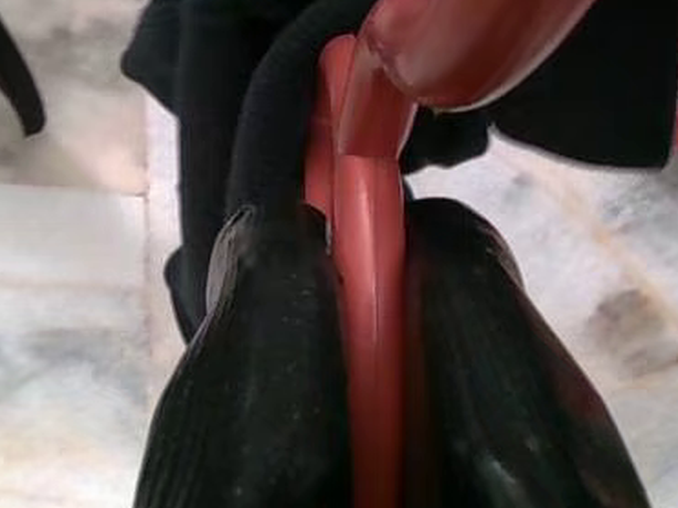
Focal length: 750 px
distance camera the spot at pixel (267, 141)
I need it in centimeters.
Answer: Looks like 10.4 centimeters.
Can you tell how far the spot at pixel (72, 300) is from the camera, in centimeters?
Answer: Maybe 82.9 centimeters.
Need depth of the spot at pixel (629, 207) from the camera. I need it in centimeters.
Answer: Depth: 89.0 centimeters.
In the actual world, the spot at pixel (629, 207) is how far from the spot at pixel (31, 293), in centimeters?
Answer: Just about 69.8 centimeters.
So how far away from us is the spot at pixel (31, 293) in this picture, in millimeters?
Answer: It's 829 millimeters away.
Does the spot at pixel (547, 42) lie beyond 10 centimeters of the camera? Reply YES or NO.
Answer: NO
